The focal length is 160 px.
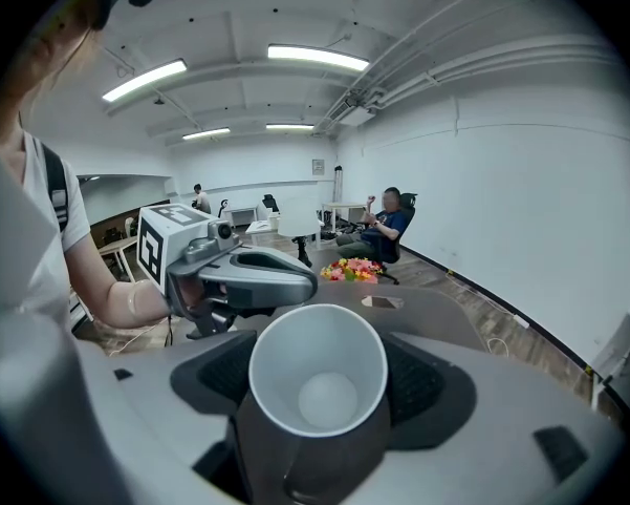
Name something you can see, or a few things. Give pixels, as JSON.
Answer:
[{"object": "round cup", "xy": [318, 381]}]

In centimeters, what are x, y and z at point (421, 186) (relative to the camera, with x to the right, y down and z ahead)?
(180.2, -112.8, 226.0)

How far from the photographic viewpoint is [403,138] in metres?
2.37

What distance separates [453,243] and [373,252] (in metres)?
1.42

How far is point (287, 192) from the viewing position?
5158 mm

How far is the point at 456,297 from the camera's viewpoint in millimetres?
1527

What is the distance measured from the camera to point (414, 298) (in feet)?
0.82

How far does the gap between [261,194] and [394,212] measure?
455.3cm

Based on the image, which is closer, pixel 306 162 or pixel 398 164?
pixel 398 164

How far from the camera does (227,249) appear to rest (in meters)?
0.16

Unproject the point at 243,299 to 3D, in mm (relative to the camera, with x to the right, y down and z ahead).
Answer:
(-60, 39, 122)

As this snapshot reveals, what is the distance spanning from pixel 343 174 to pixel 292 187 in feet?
5.68

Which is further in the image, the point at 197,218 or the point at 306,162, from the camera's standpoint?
the point at 306,162

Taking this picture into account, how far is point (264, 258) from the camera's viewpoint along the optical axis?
171 mm

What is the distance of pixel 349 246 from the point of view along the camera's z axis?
5.726 ft

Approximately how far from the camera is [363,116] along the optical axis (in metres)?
2.74

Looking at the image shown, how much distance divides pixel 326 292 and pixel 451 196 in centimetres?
262.7

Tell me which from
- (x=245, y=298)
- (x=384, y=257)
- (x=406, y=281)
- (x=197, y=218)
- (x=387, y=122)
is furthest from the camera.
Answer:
(x=387, y=122)
